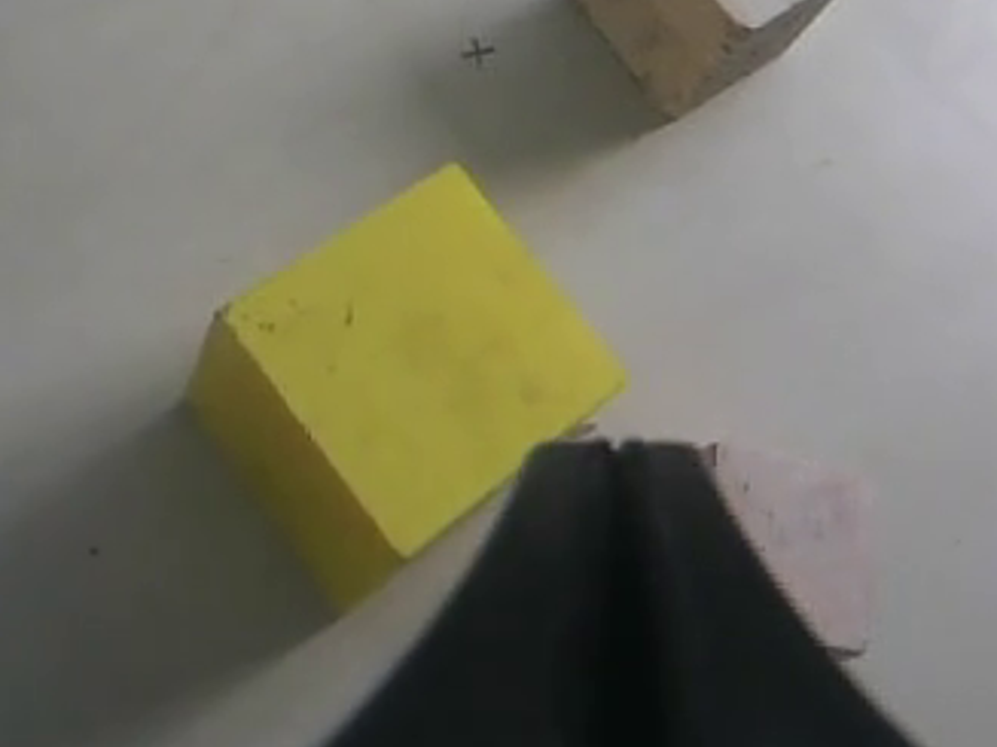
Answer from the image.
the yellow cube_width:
0.08 metres
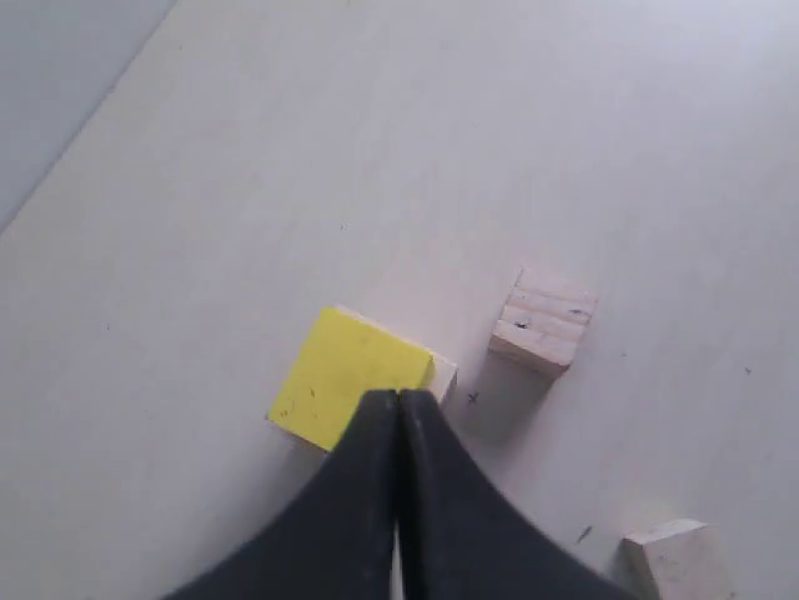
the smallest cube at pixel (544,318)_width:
0.05 metres
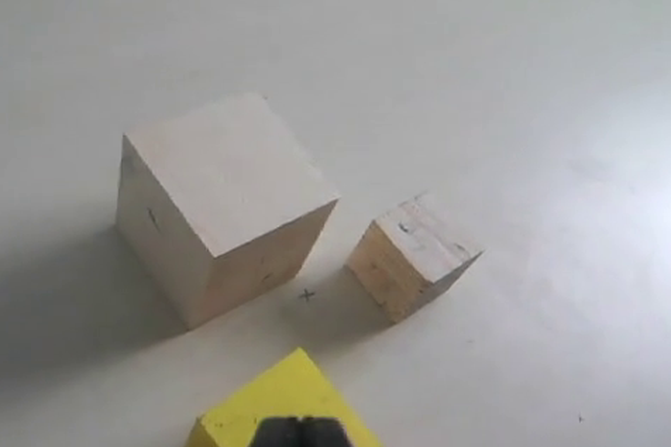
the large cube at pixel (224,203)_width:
0.11 metres
